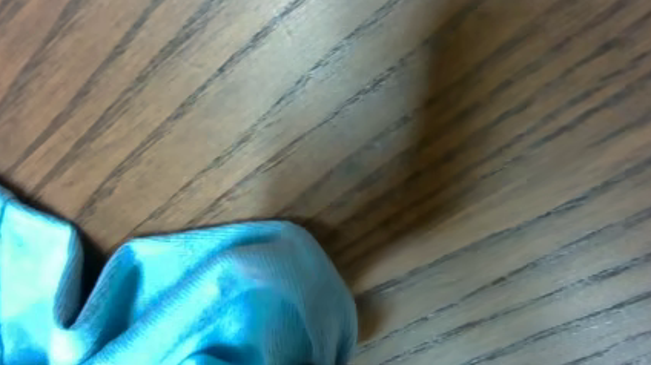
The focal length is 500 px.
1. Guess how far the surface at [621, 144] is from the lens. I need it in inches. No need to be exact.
4 inches from the camera.
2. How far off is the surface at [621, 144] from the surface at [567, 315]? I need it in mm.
Roughly 37 millimetres in a straight line.
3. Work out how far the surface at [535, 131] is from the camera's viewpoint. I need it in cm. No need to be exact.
I'd say 9 centimetres.
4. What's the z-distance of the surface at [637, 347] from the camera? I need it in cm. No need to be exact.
Somewhere near 10 centimetres.
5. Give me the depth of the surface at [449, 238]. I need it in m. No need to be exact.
Its depth is about 0.10 metres.
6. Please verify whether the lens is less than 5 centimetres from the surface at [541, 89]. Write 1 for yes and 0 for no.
0
